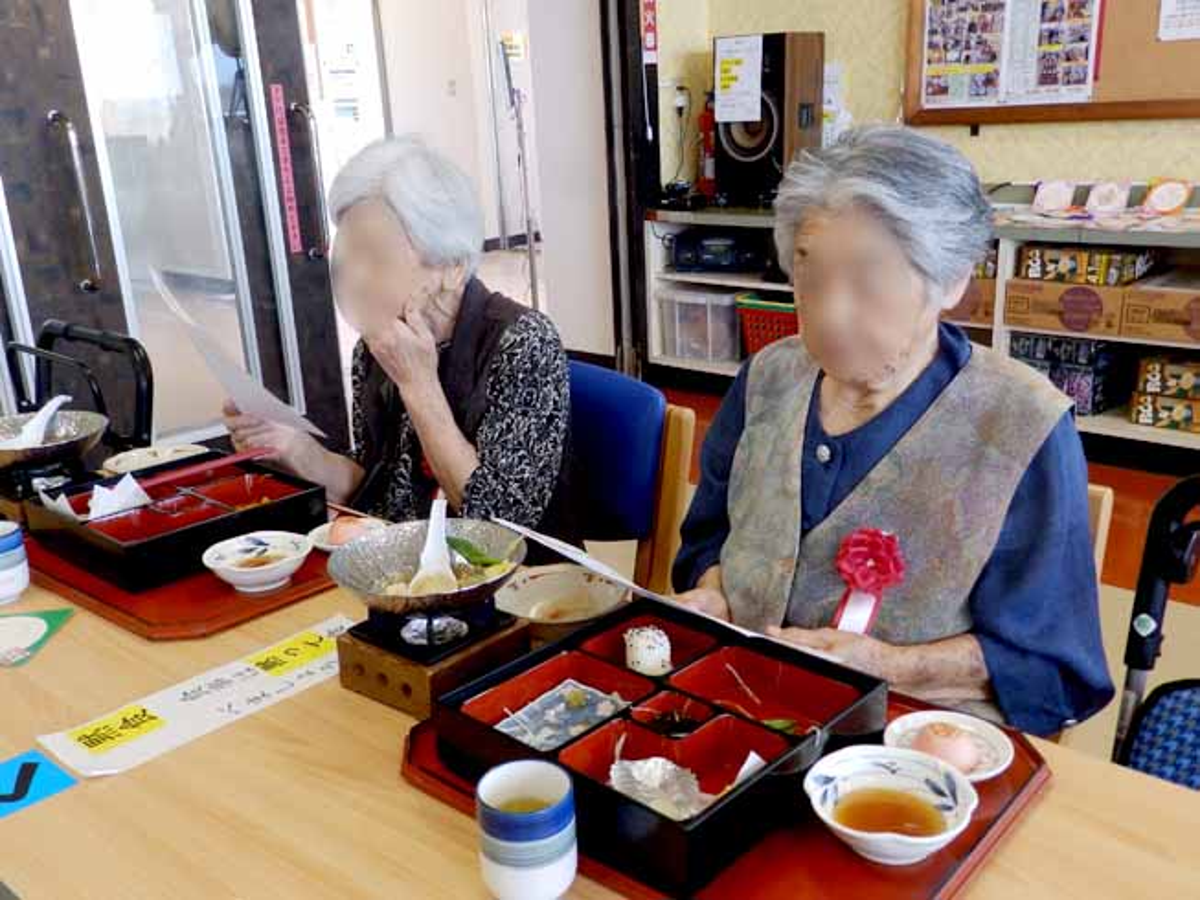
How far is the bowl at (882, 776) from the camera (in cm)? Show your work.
Edges: (808, 800), (979, 800)
Real span ~ 11.8 cm
Span in pixels = 979 - 808 = 171 px
Focal length ~ 1110 px
Distance = focal length * real span / span in pixels = 1110 * 11.8 / 171 = 76.6 cm
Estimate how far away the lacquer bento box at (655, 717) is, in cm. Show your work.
Edges: (432, 720), (881, 703)
Real span ~ 36.5 cm
Span in pixels = sqrt((881 - 432)**2 + (720 - 703)**2) = 449 px
Distance = focal length * real span / span in pixels = 1110 * 36.5 / 449 = 90.2 cm
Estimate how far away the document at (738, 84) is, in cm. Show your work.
Edges: (738, 35), (738, 122)
Real span ~ 33.2 cm
Span in pixels = 122 - 35 = 87 px
Distance = focal length * real span / span in pixels = 1110 * 33.2 / 87 = 423.6 cm
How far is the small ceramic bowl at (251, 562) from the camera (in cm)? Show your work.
Edges: (205, 567), (313, 542)
Real span ~ 12.5 cm
Span in pixels = sqrt((313 - 205)**2 + (567 - 542)**2) = 111 px
Distance = focal length * real span / span in pixels = 1110 * 12.5 / 111 = 125.0 cm
